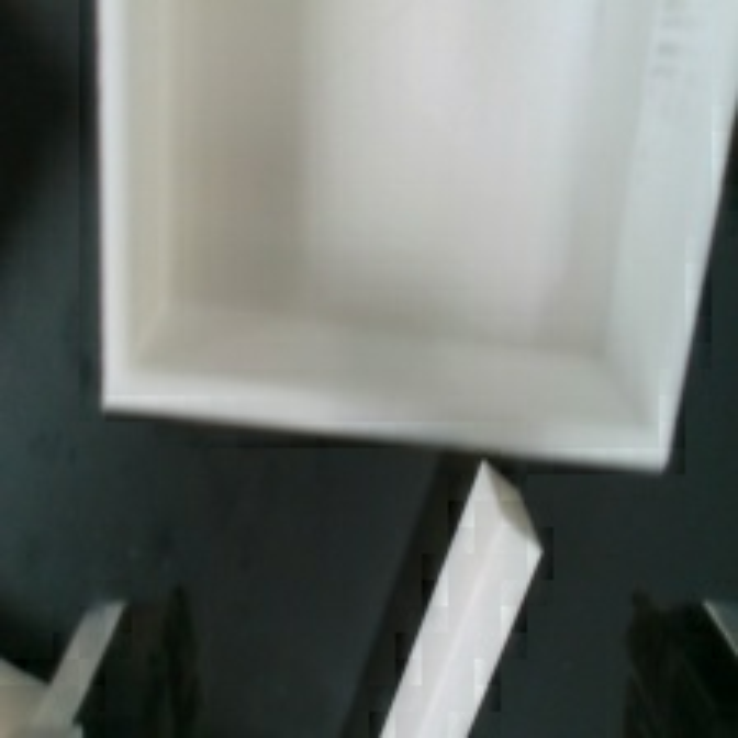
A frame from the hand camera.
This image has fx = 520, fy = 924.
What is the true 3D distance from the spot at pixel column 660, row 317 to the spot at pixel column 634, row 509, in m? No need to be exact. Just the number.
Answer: 0.15
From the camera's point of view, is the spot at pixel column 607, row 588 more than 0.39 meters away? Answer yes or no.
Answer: No
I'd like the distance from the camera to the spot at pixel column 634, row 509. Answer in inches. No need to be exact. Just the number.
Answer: 10
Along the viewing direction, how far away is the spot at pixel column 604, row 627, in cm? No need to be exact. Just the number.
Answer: 27
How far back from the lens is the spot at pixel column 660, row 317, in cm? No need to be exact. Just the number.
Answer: 12
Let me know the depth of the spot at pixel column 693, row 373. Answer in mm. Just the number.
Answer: 244
